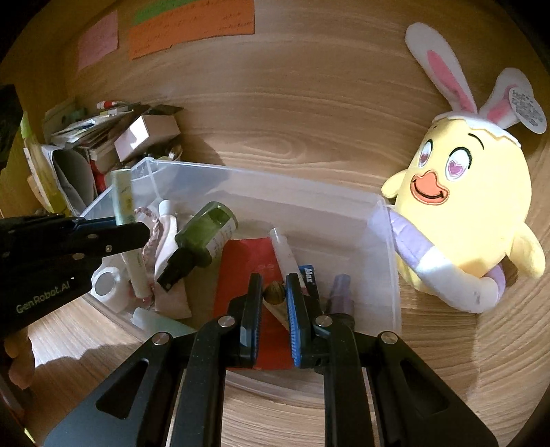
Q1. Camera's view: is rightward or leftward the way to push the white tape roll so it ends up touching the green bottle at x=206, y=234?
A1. Rightward

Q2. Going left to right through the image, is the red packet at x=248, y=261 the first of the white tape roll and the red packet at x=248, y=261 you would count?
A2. No

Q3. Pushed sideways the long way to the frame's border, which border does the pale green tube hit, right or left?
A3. Right

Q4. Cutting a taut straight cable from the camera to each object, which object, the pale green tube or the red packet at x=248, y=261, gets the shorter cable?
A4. The pale green tube

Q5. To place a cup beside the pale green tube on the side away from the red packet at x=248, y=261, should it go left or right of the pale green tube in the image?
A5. Left

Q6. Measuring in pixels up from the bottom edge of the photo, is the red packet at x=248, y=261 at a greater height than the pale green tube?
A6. No

